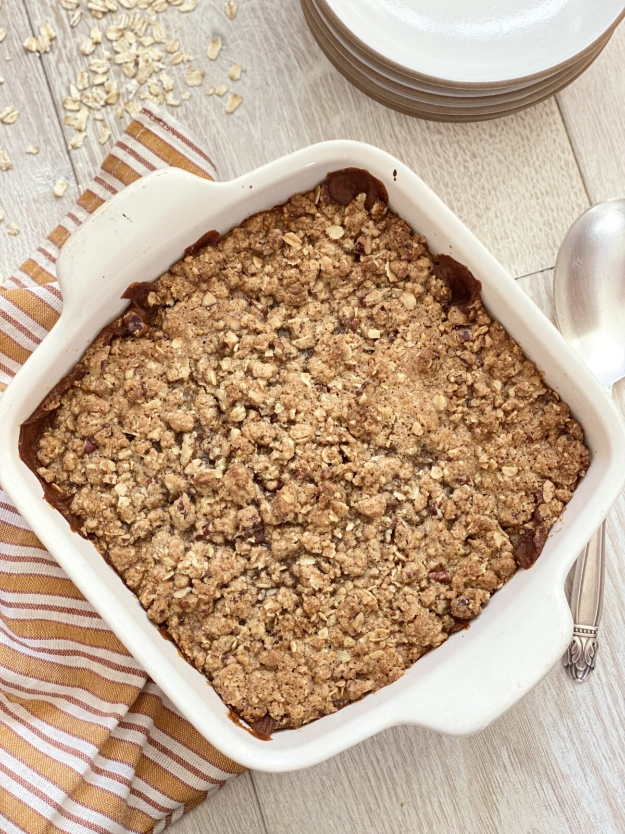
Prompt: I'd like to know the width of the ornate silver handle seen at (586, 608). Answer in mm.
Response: roughly 16 mm

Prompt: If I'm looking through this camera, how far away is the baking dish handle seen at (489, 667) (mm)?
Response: About 534 mm.

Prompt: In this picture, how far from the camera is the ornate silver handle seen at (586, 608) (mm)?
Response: It's 612 mm away.

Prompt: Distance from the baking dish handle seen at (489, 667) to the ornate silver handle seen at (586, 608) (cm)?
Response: 10.1 cm or so.

